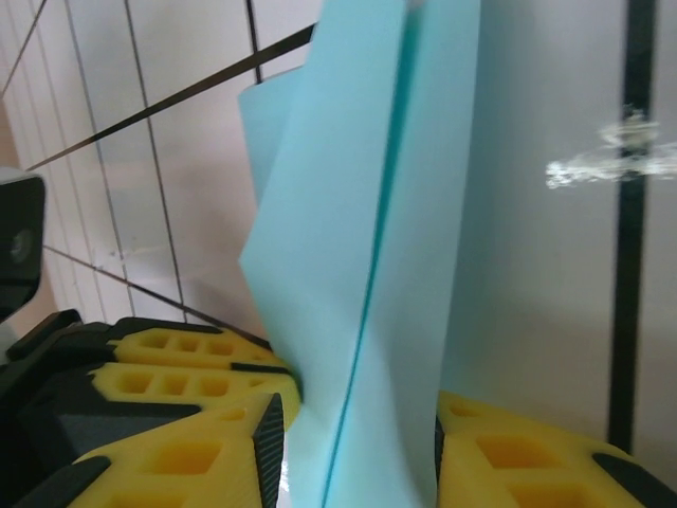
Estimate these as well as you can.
Relative to the camera, point column 416, row 419 sits at a depth of 96 millimeters.
The depth of point column 533, row 179 is 76 millimeters.
Point column 571, row 295 has a depth from the camera of 76 millimeters.
The estimated depth of point column 264, row 400 from the camera is 85 millimeters.
Along the camera's viewing axis, point column 261, row 137 is 136 millimeters out.
